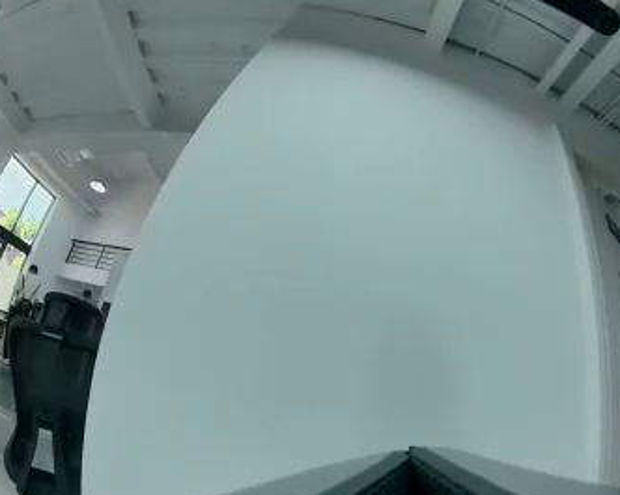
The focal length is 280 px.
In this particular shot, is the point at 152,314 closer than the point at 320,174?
Yes

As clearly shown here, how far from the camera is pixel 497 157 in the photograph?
958 mm

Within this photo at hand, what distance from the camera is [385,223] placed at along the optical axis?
79.8cm

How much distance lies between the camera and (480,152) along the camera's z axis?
966 mm

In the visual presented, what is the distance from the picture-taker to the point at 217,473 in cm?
51.8

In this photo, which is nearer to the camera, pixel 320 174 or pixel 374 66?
pixel 320 174

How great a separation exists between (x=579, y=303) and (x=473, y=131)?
2.657ft

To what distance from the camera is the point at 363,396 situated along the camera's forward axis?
573mm

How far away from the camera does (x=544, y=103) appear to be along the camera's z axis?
1.231 metres

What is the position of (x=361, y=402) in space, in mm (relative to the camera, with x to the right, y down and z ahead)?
(99, 347, 568)

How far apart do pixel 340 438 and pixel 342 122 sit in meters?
0.987

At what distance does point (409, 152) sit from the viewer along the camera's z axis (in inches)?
37.15

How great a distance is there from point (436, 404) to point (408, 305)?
0.262 metres

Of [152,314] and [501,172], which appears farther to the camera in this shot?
[501,172]

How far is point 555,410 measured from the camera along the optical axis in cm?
49.4

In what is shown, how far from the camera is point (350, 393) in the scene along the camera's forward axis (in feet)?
1.902

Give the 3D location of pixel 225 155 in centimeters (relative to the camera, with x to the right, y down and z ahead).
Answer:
(-27.2, -28.8, 93.6)

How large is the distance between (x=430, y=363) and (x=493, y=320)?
238 millimetres

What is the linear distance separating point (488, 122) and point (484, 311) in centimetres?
90.8

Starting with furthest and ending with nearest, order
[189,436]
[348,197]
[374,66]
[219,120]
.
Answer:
[374,66] > [219,120] > [348,197] > [189,436]

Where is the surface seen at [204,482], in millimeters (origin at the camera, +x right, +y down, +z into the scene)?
(-275, 489, 510)

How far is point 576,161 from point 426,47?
1035mm

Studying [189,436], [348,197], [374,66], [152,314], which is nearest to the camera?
[189,436]
